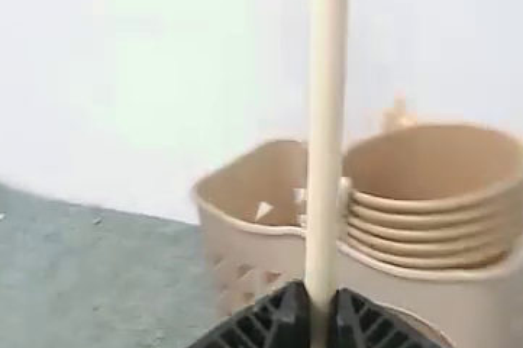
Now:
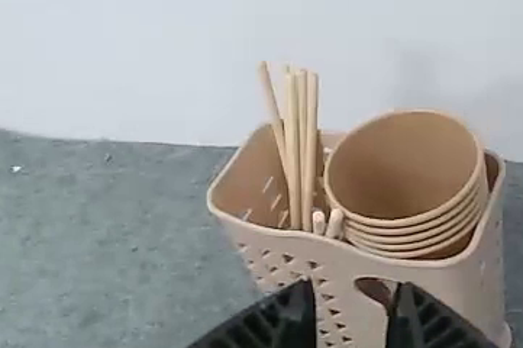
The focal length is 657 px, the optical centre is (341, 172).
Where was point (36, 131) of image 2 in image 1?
[32, 188]
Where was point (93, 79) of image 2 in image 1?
[108, 137]
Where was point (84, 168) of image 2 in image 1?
[68, 228]
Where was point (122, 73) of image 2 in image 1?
[139, 135]
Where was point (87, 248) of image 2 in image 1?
[41, 301]
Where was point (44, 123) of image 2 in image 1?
[42, 181]
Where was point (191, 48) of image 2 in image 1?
[217, 117]
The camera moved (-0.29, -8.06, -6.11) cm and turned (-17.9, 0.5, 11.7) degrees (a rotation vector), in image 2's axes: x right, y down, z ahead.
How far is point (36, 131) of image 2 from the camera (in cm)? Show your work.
Match in image 1: (32, 188)
Lens distortion: small
With the camera's turn undone = (32, 188) rotated by (17.9, -0.5, -11.7) degrees = (5, 45)
Shift in y = 45 - 131 = -86 px
Pixels from centre = 45 - 172 = -127 px
Depth = (focal length × move down - pixels from centre × move ahead) / shift = (657 × (-8.06) - (-127) × (-6.11)) / (-86) = (-5295.42 - 775.97) / (-86) = -6071.39 / (-86) = 70.6 cm
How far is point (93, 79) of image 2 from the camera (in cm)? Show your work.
Match in image 1: (108, 137)
Lens distortion: small
With the camera's turn undone = (108, 137) rotated by (17.9, -0.5, -11.7) degrees = (64, -25)
Shift in y = -25 - 79 = -104 px
Pixels from centre = -25 - 172 = -197 px
Depth = (focal length × move down - pixels from centre × move ahead) / shift = (657 × (-8.06) - (-197) × (-6.11)) / (-104) = (-5295.42 - 1203.67) / (-104) = -6499.09 / (-104) = 62.5 cm
